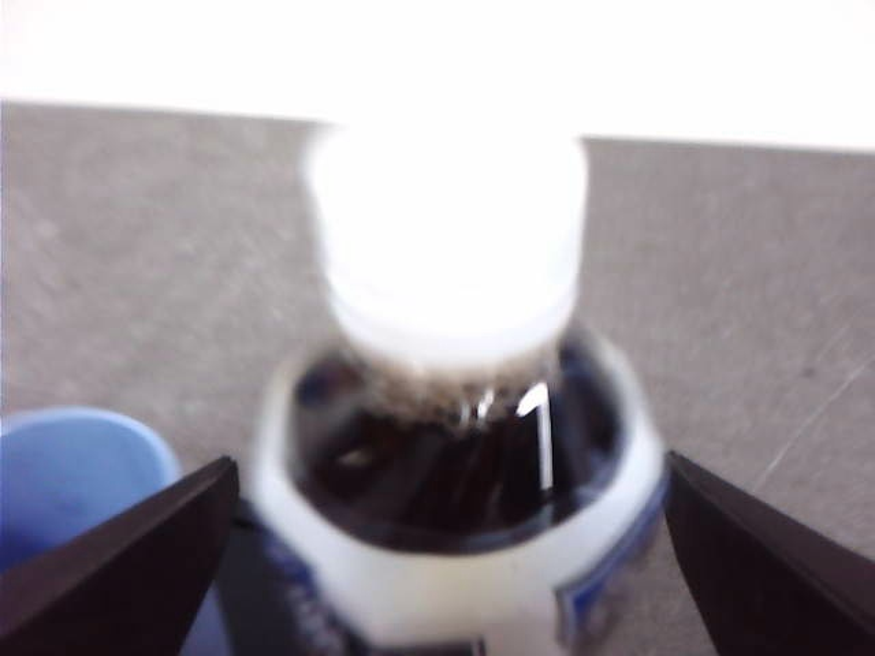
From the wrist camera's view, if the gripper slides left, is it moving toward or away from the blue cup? Toward.
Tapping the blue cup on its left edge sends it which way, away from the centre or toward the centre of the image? Toward the centre.
